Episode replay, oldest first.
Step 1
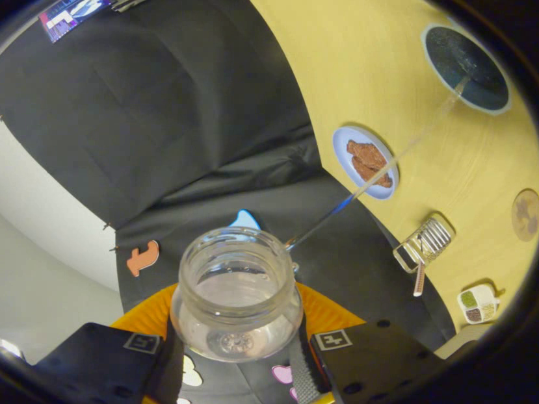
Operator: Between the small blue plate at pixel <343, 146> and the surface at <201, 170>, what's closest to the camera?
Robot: small blue plate at pixel <343, 146>
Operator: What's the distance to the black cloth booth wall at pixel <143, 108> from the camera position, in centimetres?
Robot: 77.6
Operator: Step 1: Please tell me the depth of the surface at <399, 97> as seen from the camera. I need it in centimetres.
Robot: 22.3
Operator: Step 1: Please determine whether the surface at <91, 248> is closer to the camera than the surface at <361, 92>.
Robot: nope
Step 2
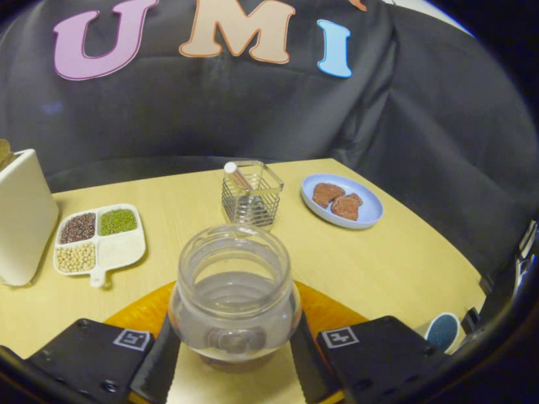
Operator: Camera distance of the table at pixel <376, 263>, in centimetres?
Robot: 30.8
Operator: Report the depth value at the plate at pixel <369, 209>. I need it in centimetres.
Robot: 44.2
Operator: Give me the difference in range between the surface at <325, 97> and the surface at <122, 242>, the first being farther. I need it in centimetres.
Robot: 40.7
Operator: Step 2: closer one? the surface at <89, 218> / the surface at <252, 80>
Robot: surface at <89, 218>
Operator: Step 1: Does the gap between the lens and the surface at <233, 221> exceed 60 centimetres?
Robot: yep
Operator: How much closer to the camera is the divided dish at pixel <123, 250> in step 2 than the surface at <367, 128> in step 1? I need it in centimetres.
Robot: 13.3
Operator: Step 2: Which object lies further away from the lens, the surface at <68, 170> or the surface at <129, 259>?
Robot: surface at <68, 170>
